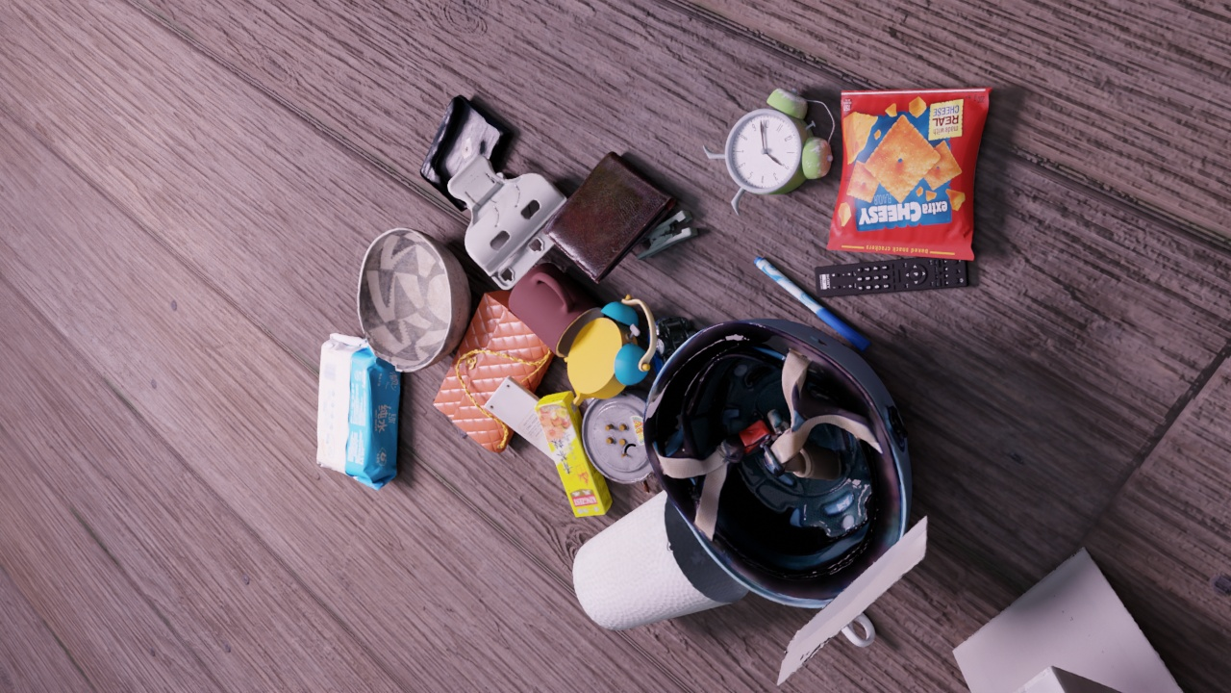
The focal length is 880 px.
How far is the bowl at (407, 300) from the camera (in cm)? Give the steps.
Endpoints: (406, 227), (406, 373)
Real span ≈ 18.1 cm
Span in pixels = 373 - 227 = 146 px
Depth = focal length × real span / span in pixels = 880 × 18.1 / 146 = 109.1 cm
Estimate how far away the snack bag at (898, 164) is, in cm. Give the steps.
Endpoints: (908, 90), (908, 256)
Real span ≈ 14.8 cm
Span in pixels = 256 - 90 = 166 px
Depth = focal length × real span / span in pixels = 880 × 14.8 / 166 = 78.5 cm
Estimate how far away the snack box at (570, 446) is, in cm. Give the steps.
Endpoints: (549, 394), (594, 516)
Real span ≈ 14.9 cm
Span in pixels = √((594 - 549)² + (516 - 394)²) = 130 px
Depth = focal length × real span / span in pixels = 880 × 14.9 / 130 = 100.9 cm
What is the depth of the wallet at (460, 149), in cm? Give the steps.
Endpoints: (489, 113), (436, 190)
Real span ≈ 11.3 cm
Span in pixels = √((489 - 436)² + (190 - 113)²) = 93 px
Depth = focal length × real span / span in pixels = 880 × 11.3 / 93 = 106.9 cm
